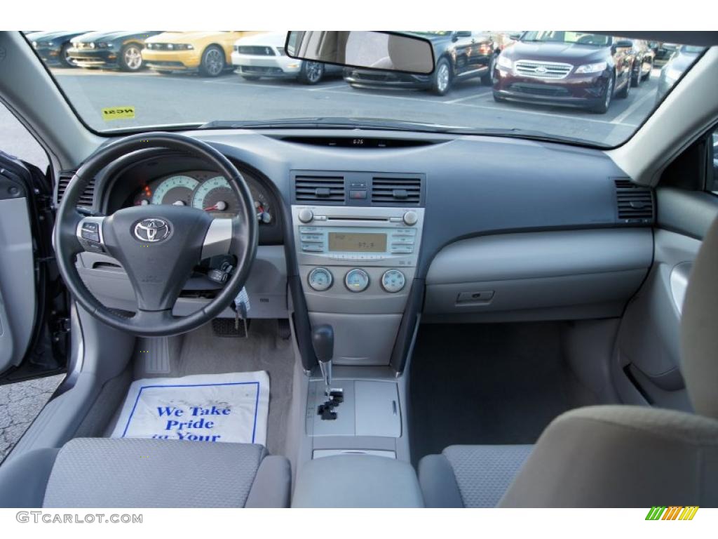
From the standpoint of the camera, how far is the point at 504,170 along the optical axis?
88.4 inches

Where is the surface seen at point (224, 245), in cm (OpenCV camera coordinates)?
(-45, -8, 186)

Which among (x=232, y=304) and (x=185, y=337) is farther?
(x=185, y=337)

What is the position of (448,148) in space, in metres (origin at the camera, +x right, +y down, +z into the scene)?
(0.37, -0.50, 2.30)

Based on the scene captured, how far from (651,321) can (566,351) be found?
2.03 feet

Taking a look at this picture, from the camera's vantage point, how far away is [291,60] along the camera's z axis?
241 centimetres

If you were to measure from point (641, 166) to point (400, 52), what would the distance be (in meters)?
1.14

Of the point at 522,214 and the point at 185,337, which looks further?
the point at 185,337

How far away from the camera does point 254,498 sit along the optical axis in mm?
1542

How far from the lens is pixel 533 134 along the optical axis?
2.40 meters

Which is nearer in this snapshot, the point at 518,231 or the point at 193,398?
the point at 518,231

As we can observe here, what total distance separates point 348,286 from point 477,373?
1.07 metres

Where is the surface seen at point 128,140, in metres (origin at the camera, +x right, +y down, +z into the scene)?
(-0.72, -0.40, 1.75)

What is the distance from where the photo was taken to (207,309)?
1.78 meters

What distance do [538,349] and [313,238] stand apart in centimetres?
150

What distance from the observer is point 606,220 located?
229 centimetres

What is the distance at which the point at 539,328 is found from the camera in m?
3.02

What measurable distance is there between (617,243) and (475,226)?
2.03 feet

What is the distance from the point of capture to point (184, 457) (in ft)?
5.46

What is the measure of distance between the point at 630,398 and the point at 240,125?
2.11 metres

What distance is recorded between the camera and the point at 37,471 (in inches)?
62.9
